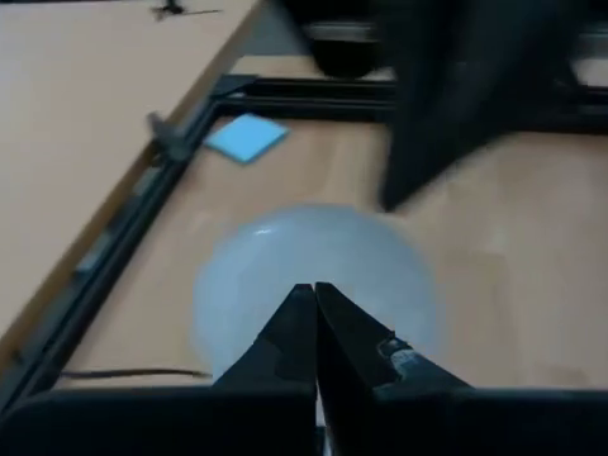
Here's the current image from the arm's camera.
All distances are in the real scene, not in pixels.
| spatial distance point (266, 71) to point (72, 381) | 18.3 inches |
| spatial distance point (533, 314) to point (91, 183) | 17.6 inches |
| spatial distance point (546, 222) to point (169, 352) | 13.5 inches |
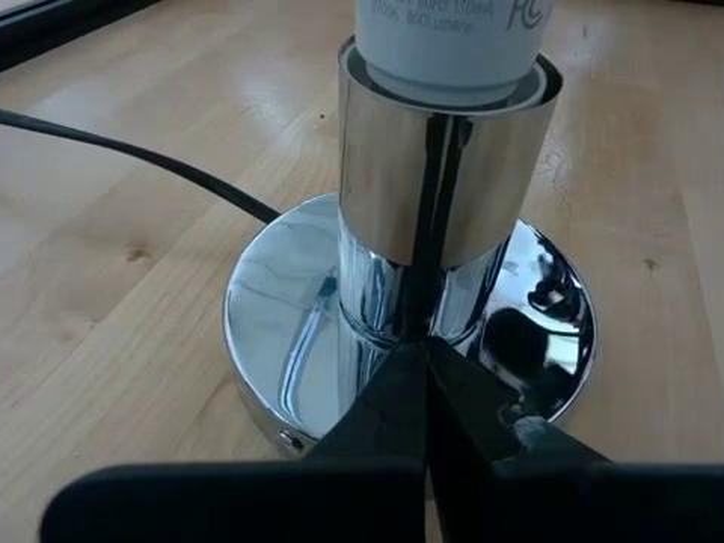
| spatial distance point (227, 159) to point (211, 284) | 2.6 inches |
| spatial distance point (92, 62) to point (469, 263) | 9.4 inches |
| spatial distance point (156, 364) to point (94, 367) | 0.6 inches |
